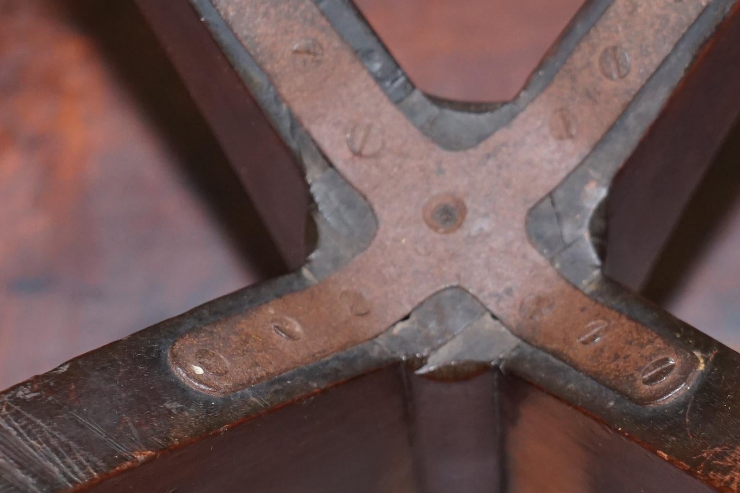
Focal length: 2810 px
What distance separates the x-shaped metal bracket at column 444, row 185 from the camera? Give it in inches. Maybe 26.3 in.
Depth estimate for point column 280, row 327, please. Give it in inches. It's 25.6 in away.
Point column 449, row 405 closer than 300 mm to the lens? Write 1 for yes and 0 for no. 0
